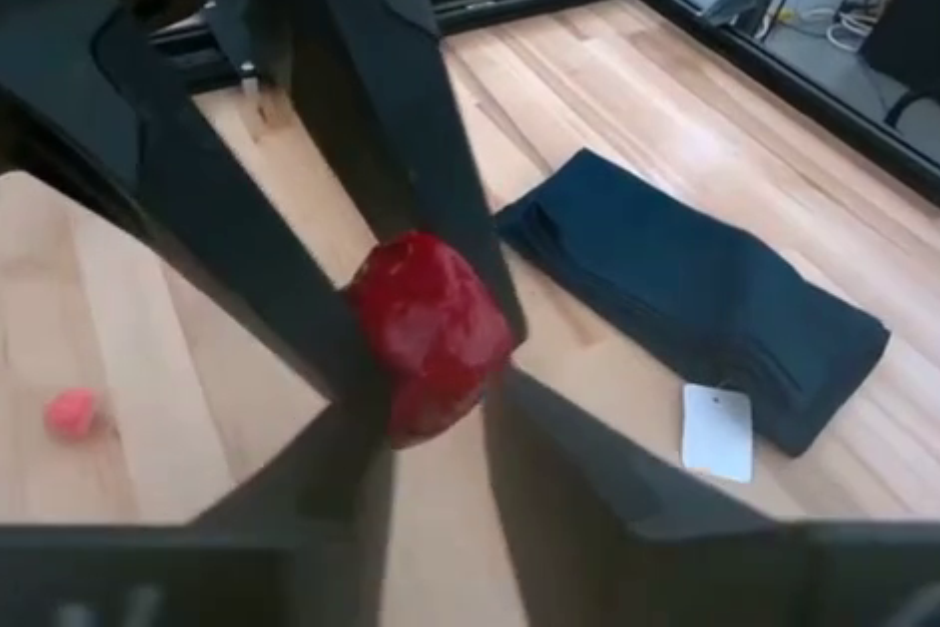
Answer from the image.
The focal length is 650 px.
How far away does the white tag at (x=727, y=432) sit from the point where this was shot, in millimetres? Reply in plain English. -> About 346 mm.
Before I do anything, I need to know how wide the white tag at (x=727, y=432) is. I need it in millimetres. Reply in plain English. -> That'd be about 39 mm.
